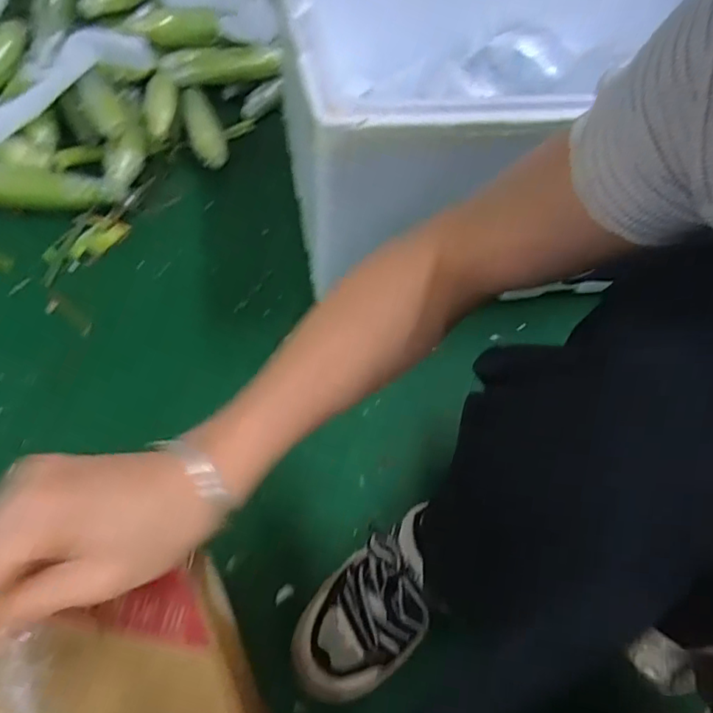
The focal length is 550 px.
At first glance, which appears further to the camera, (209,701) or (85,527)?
(209,701)

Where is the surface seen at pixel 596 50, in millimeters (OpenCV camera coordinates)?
(346, -442, 796)

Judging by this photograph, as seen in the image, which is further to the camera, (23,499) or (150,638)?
(150,638)

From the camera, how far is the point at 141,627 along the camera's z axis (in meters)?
0.364

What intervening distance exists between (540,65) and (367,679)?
795 millimetres

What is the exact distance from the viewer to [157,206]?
848 mm

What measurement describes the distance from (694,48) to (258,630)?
0.600 m

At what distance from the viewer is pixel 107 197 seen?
0.824m

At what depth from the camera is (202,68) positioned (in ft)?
3.126

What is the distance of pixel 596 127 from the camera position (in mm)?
243

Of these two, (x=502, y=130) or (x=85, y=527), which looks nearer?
(x=85, y=527)

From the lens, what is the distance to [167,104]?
0.916m

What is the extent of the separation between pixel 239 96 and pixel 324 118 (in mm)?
517

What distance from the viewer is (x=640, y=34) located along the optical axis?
0.927 meters

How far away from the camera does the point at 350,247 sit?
643 mm

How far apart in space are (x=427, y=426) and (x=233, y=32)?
0.887 metres

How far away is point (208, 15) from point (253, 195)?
0.309 meters

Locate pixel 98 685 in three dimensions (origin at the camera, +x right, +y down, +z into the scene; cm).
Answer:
(-16.1, 20.5, 34.4)

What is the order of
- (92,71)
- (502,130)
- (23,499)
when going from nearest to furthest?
1. (23,499)
2. (502,130)
3. (92,71)

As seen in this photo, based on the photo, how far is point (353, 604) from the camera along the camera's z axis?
51.0 cm

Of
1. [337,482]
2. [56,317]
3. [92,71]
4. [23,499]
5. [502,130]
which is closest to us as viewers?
[23,499]

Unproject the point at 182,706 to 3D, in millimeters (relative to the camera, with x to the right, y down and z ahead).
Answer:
(-111, 223, 351)

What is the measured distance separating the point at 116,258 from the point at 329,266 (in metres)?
0.342
